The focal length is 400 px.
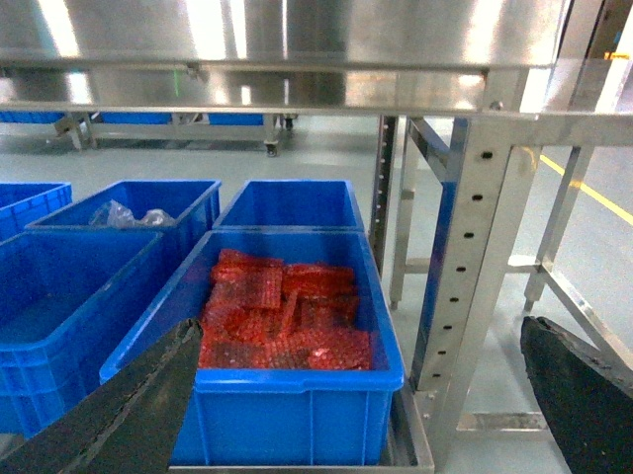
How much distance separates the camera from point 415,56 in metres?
0.260

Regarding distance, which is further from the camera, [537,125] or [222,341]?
[222,341]

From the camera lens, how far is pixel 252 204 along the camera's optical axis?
1.324m

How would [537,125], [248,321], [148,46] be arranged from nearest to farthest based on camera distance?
[148,46] < [537,125] < [248,321]

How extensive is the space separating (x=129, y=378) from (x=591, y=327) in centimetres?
120.3

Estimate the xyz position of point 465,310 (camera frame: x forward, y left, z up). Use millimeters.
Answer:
(533, -192, -87)

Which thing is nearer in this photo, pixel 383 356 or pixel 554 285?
pixel 383 356

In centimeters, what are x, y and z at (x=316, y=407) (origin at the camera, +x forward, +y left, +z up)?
(46.5, 0.6, -19.0)

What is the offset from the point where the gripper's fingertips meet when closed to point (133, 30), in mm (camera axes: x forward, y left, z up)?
(155, 131, 163)

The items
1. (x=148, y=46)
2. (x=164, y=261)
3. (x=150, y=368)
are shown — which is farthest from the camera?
(x=164, y=261)

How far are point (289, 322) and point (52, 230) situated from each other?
24.07 inches

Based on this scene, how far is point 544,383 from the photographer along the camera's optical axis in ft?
0.298

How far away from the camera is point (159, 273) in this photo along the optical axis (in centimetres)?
85.8

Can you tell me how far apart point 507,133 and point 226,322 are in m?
0.498

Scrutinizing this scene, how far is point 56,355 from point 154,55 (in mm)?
441

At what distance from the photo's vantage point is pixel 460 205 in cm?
45.0

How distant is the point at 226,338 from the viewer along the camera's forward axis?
62.2cm

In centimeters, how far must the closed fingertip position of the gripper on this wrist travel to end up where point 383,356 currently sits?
42.1

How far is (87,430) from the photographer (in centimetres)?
6.4

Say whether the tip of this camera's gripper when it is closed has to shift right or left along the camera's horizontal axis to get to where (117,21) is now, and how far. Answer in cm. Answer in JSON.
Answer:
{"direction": "left", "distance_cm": 14.0}

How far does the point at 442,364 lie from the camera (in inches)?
23.25

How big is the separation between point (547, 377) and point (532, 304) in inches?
57.15

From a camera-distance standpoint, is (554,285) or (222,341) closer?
(222,341)

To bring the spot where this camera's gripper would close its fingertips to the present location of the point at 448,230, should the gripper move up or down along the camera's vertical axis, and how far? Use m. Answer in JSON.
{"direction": "up", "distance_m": 0.041}

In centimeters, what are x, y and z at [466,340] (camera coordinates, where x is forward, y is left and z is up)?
(58.0, -21.0, -13.8)

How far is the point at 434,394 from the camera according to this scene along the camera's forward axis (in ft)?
2.047

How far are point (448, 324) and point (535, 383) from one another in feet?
1.560
